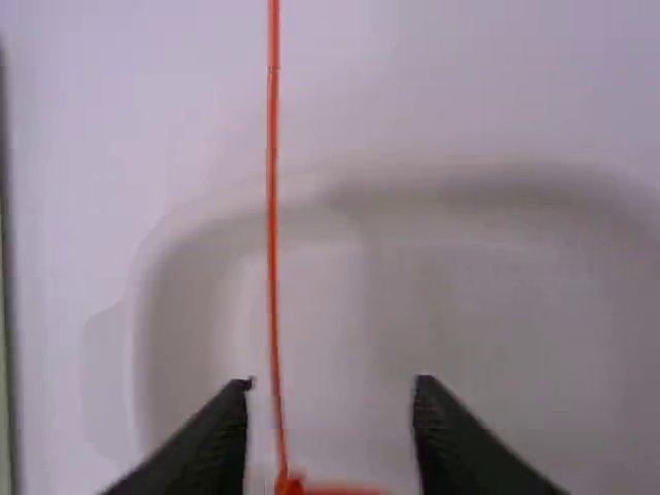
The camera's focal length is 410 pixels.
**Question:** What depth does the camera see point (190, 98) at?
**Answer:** 7.9 in

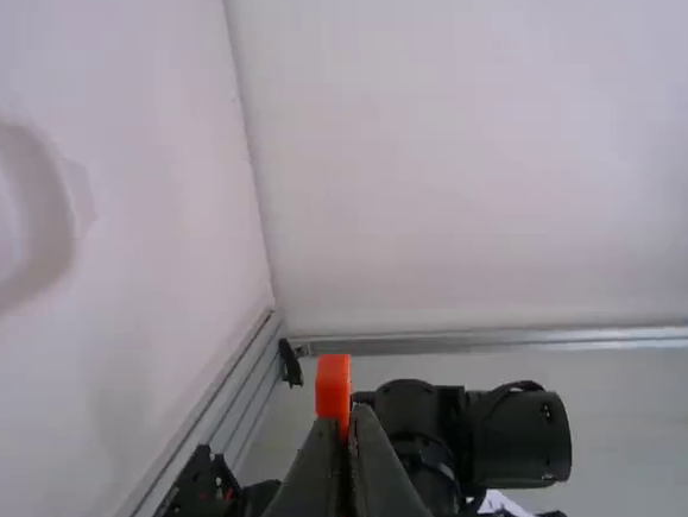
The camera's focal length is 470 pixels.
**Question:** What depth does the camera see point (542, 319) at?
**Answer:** 37.0 in

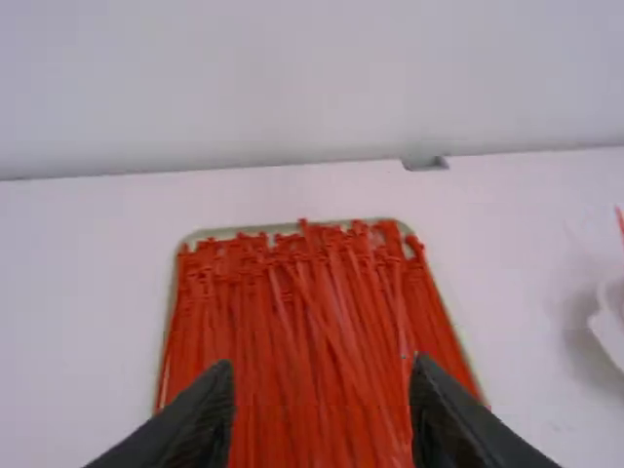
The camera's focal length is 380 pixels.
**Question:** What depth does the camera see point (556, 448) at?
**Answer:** 11.5 in

